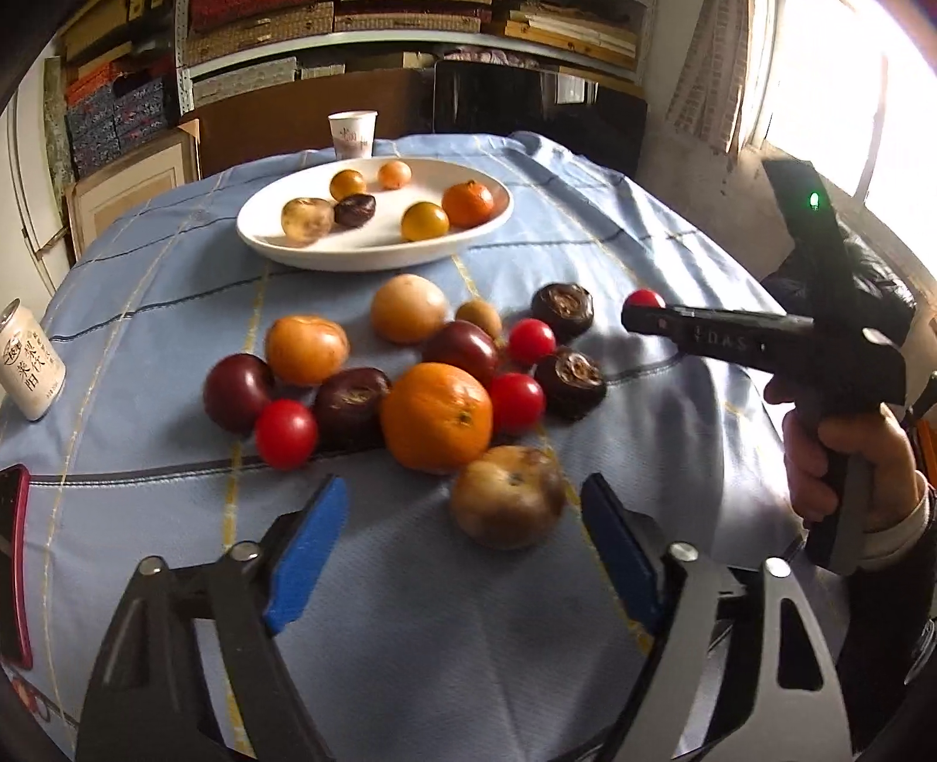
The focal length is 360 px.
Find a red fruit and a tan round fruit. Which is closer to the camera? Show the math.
Red fruit: at (284, 432), depth ~ 14.0 cm
Tan round fruit: at (408, 308), depth ~ 19.7 cm
Depths: 14.0 < 19.7
Answer: red fruit
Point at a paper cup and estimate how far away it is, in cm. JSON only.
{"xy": [352, 128], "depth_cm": 39.8}
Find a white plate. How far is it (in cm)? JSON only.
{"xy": [346, 255], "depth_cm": 21.3}
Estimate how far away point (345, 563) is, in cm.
12.8
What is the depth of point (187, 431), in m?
0.159
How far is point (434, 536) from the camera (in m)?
0.140
